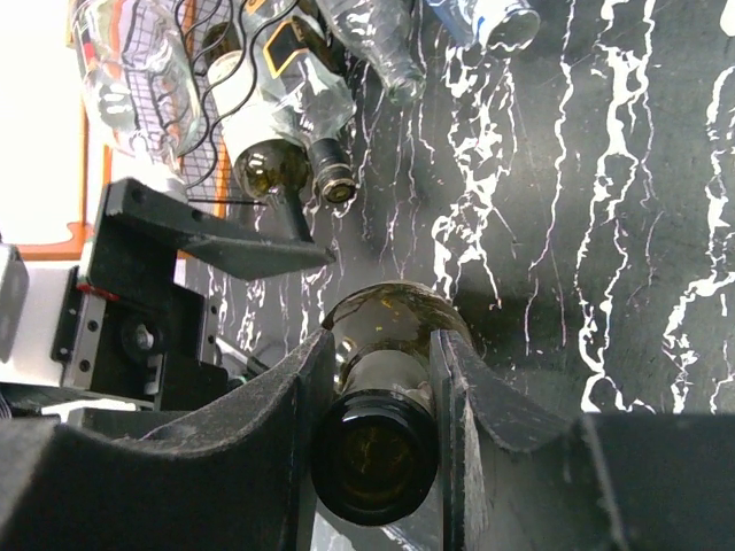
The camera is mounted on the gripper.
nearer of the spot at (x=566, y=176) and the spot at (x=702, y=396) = spot at (x=702, y=396)
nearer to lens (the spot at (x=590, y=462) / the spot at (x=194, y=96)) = spot at (x=590, y=462)
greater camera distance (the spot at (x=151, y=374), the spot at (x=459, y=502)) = spot at (x=151, y=374)
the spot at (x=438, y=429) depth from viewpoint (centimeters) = 12
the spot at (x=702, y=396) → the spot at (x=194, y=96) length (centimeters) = 46
